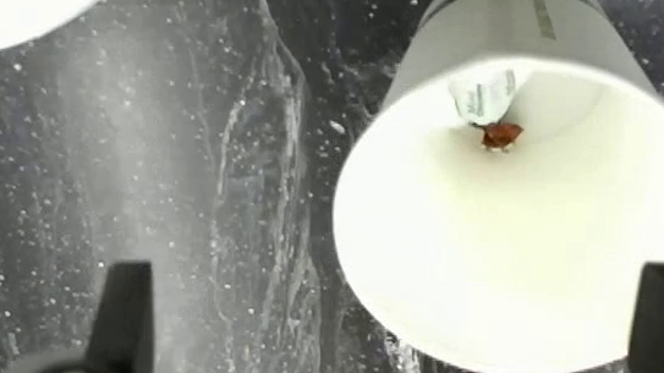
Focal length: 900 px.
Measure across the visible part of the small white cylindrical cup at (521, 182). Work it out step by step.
Real size ≈ 8.5 cm
Opposite edges: (368, 311), (647, 78)
Apparent size = √((647 − 368)² + (311 − 78)²) = 363 px
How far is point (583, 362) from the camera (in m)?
0.220
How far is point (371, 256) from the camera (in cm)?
22.7
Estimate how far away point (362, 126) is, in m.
0.325
